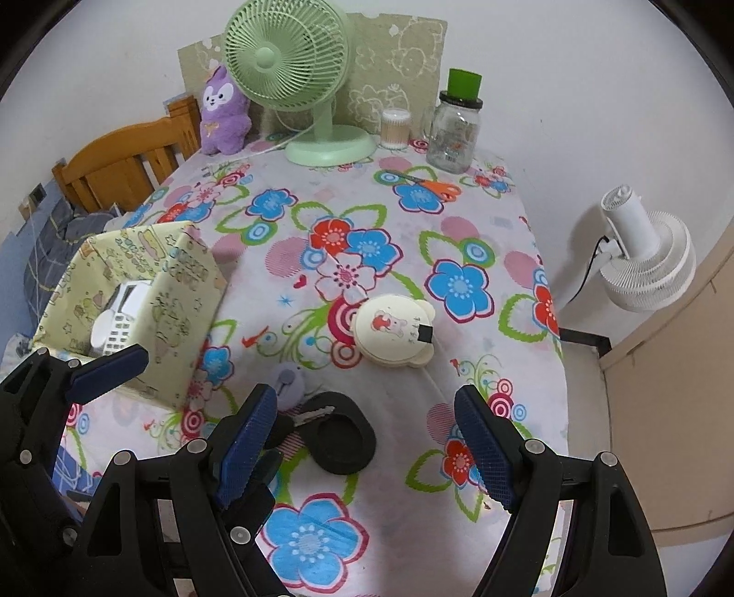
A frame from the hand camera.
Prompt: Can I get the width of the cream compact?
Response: 7.4 centimetres

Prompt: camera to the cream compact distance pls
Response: 25.5 centimetres

